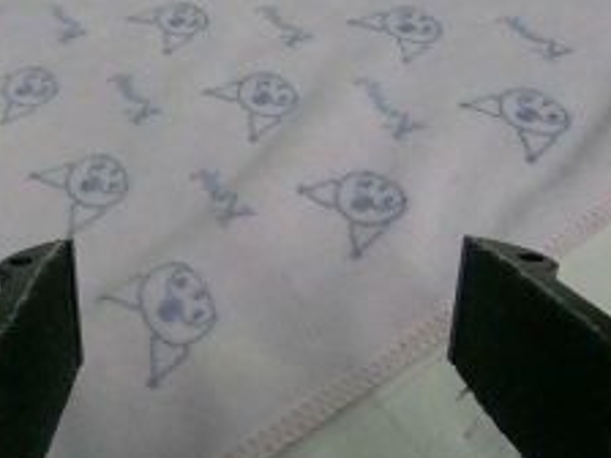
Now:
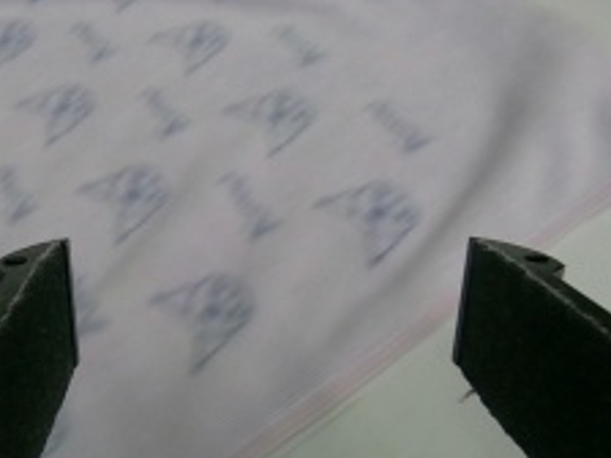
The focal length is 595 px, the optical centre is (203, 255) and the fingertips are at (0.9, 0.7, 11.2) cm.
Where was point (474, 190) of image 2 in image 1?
out of view
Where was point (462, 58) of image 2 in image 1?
out of view
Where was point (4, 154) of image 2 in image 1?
[119, 62]
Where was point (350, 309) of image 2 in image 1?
[514, 200]
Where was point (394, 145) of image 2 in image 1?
[533, 54]
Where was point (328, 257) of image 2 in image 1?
[482, 153]
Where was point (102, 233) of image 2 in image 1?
[233, 132]
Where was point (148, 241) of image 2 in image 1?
[285, 137]
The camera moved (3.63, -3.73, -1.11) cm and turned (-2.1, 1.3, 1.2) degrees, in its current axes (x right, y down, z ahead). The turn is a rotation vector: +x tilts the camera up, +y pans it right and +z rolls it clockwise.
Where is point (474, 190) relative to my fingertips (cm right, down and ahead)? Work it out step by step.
In image 1: out of view, so can't triangulate
Depth ≈ 18.9 cm
Right of the camera = (x - centre x) * depth / focal length = (474 - 203) * 18.9 / 595 = 8.6 cm
Down from the camera = (y - centre y) * depth / focal length = (190 - 255) * 18.9 / 595 = -2.1 cm
From the fingertips = (right, down, depth) - fingertips = (8.6, -2.1, 18.9) - (0.9, 0.7, 11.2) = (7.7, -2.8, 7.7) cm
Between the fingers? no
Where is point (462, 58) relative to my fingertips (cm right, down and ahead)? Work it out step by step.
In image 1: out of view, so can't triangulate
Depth ≈ 22.2 cm
Right of the camera = (x - centre x) * depth / focal length = (462 - 203) * 22.2 / 595 = 9.7 cm
Down from the camera = (y - centre y) * depth / focal length = (58 - 255) * 22.2 / 595 = -7.4 cm
From the fingertips = (right, down, depth) - fingertips = (9.7, -7.4, 22.2) - (0.9, 0.7, 11.2) = (8.8, -8.1, 11.0) cm
Between the fingers? no
